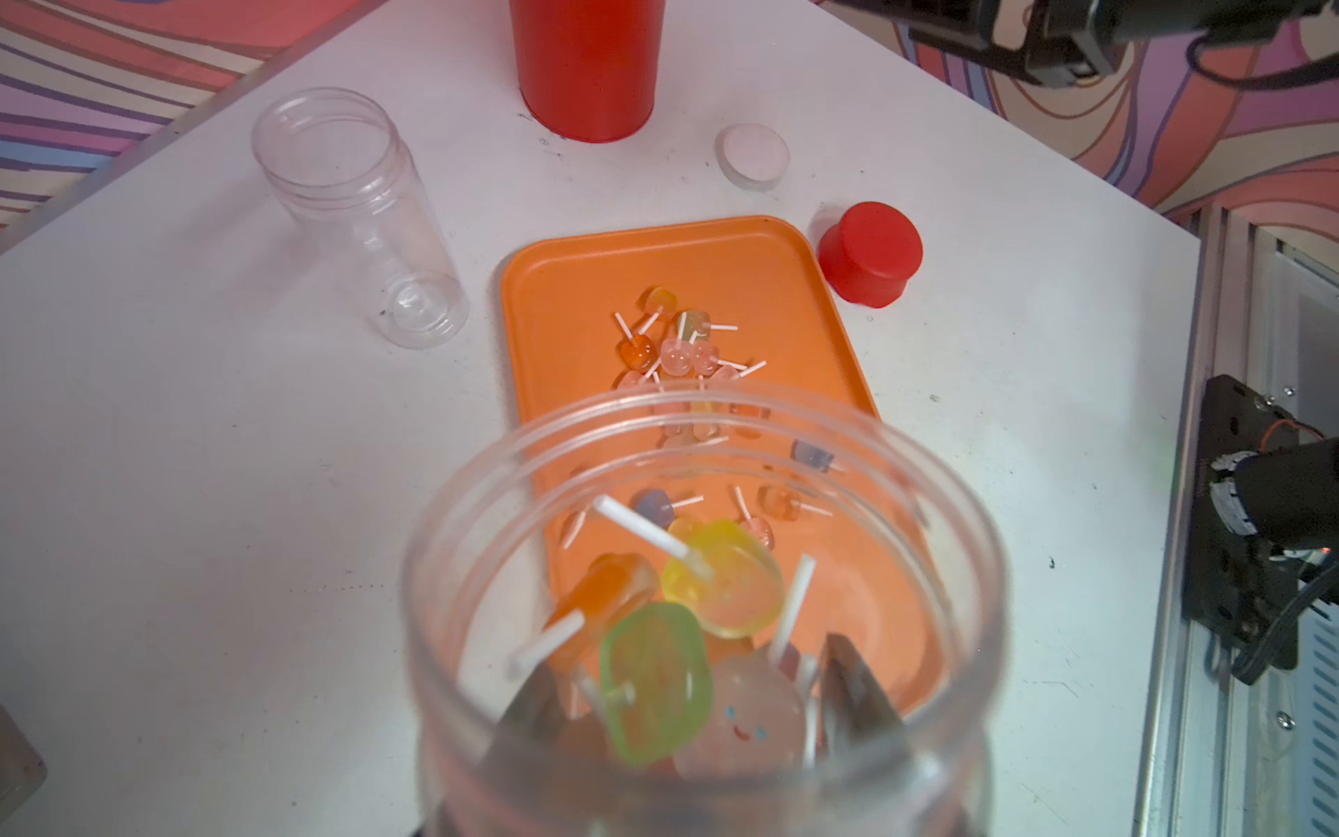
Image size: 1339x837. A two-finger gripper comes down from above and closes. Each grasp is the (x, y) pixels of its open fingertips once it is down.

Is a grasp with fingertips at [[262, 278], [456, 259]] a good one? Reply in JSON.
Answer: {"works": false, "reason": "slips"}

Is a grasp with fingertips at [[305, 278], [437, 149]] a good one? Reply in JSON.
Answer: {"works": true}

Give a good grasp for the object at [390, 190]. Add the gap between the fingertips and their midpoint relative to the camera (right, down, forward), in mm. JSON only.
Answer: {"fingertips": [[268, 231], [441, 168]], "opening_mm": 76, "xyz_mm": [-141, -90, 211]}

